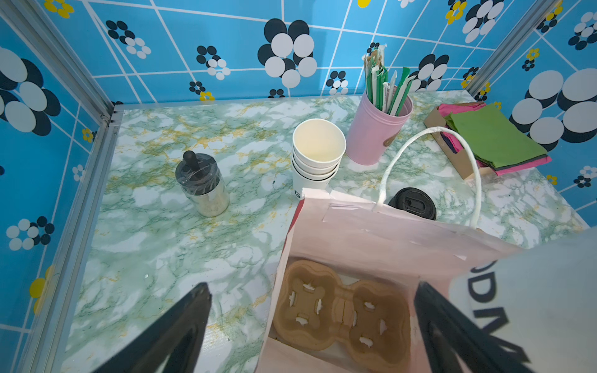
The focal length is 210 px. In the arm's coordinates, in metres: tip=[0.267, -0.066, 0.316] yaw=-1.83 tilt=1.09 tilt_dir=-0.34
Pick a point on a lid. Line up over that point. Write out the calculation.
Lid: pixel (411, 200)
Where the gripper would land: (281, 318)
Offset right in the image ≈ 0.256 m
Offset up in the image ≈ 0.194 m
Image right, in the arm's axes = (cos(yaw), sin(yaw)) = (cos(-1.83), sin(-1.83)) = (-0.256, -0.967)
Image up, in the arm's axes = (-sin(yaw), cos(yaw)) = (0.967, -0.256)
Move = offset right × image right + offset up × image up = 0.256 × (-0.256, -0.967) + 0.194 × (0.967, -0.256) = (0.122, -0.297) m
Goal = tip + move = (0.267, -0.066) + (0.122, -0.297) = (0.389, -0.363) m
Length of the move = √(0.122² + (-0.297)²) = 0.321 m
Lined up before the move (within 0.02 m)? 0.321 ≥ 0.02, so no
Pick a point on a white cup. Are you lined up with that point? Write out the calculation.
White cup: pixel (318, 137)
Where the gripper would land: (281, 318)
Offset right in the image ≈ 0.043 m
Offset up in the image ≈ 0.254 m
Image right, in the arm's axes = (cos(yaw), sin(yaw)) = (cos(-1.83), sin(-1.83)) = (-0.256, -0.967)
Image up, in the arm's axes = (-sin(yaw), cos(yaw)) = (0.967, -0.256)
Move = offset right × image right + offset up × image up = 0.043 × (-0.256, -0.967) + 0.254 × (0.967, -0.256) = (0.235, -0.107) m
Goal = tip + move = (0.267, -0.066) + (0.235, -0.107) = (0.502, -0.173) m
Length of the move = √(0.235² + (-0.107)²) = 0.258 m
Lined up (within 0.02 m)? 0.258 ≥ 0.02, so no
